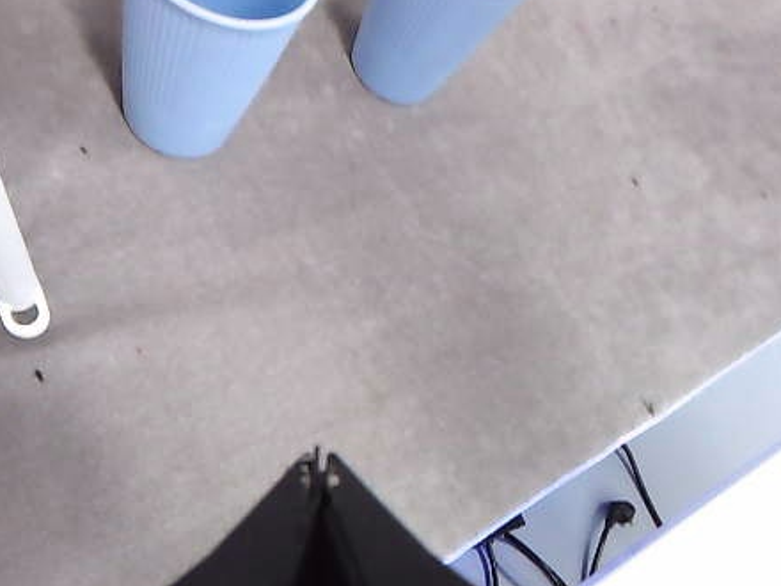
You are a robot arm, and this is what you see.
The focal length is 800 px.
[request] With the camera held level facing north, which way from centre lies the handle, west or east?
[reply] west
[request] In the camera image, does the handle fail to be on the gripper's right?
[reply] yes
